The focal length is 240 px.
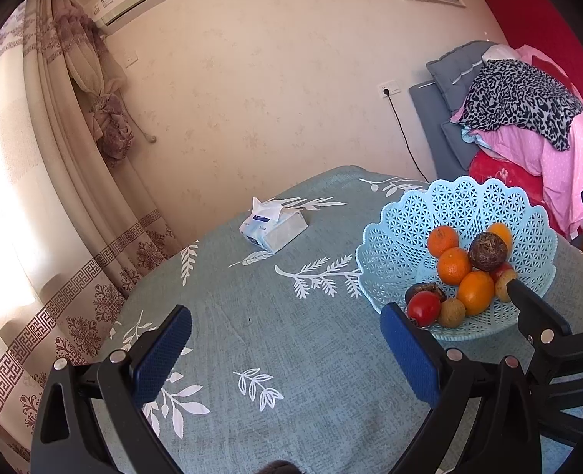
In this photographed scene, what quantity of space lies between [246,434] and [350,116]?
141.5cm

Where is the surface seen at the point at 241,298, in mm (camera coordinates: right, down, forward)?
(-80, 98, 364)

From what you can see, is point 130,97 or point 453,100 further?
point 453,100

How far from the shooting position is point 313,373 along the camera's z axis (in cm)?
20.1

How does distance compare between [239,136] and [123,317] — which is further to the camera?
[239,136]

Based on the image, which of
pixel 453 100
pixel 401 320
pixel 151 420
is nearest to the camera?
pixel 401 320

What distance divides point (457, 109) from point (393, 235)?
1488mm

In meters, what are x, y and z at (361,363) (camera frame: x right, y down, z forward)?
(0.065, 0.116, 0.189)

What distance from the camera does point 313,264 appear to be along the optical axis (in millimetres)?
356

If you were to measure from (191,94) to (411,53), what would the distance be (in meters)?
1.464

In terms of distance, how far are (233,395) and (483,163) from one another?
154.0 centimetres

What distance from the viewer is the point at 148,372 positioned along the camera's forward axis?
62 millimetres

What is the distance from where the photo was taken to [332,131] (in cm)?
121.6

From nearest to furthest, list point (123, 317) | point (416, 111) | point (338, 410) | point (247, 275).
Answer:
1. point (338, 410)
2. point (247, 275)
3. point (123, 317)
4. point (416, 111)

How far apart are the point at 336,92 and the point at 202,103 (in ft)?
2.409

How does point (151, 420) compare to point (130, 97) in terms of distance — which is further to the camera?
point (130, 97)

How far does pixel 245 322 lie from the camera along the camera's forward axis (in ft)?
1.024

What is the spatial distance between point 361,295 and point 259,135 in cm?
109.4

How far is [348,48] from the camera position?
105.4cm

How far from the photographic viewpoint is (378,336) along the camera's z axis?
204 mm

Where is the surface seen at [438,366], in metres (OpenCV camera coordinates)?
(0.049, 0.043, 0.059)

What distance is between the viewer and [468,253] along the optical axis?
0.585 feet

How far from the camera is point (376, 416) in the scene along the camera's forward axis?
13.6 cm
